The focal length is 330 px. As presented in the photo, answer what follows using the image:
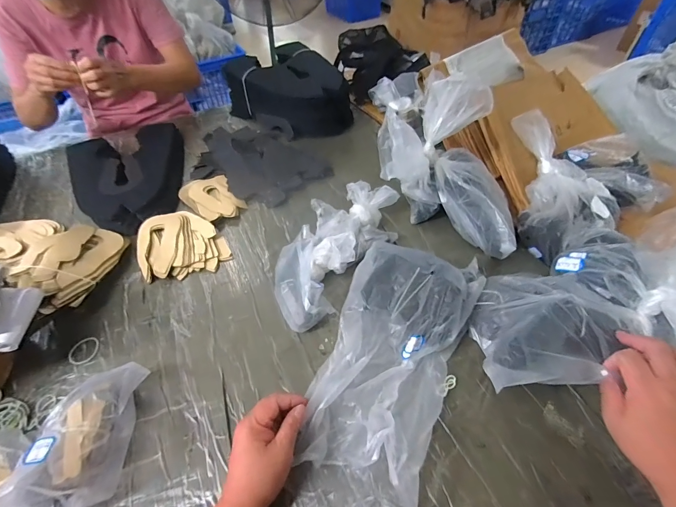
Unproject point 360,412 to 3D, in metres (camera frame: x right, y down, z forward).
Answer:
(0.027, 0.190, 0.404)

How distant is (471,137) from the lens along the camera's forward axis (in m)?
0.661

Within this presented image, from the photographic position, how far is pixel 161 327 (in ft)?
1.748

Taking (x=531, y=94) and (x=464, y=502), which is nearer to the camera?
(x=464, y=502)

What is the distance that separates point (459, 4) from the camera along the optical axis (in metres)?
2.209

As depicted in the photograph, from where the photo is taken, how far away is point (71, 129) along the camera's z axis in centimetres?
112.7

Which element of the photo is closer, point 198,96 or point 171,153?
point 171,153

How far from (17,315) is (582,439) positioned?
0.716 metres

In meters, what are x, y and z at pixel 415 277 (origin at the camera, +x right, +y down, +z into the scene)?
(0.110, 0.034, 0.481)

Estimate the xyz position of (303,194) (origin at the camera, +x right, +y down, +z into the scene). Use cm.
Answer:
(-7.2, -12.4, 70.2)

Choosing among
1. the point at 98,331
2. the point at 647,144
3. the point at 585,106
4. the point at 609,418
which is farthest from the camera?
the point at 647,144

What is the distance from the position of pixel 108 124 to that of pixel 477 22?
2.388 m

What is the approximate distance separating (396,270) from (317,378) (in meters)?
0.187

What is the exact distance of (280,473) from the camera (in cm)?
35.7

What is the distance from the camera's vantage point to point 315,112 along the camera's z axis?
794mm

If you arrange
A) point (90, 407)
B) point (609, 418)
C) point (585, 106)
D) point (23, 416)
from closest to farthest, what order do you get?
point (609, 418) → point (90, 407) → point (23, 416) → point (585, 106)

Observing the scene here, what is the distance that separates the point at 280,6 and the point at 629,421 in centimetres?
244.9

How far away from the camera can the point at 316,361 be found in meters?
0.485

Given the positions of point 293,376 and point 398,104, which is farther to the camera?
point 398,104

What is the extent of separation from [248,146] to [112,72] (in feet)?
1.006

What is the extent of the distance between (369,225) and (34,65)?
0.717 m

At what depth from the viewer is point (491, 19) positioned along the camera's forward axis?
87.54 inches

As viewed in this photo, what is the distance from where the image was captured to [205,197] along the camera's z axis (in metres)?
0.710
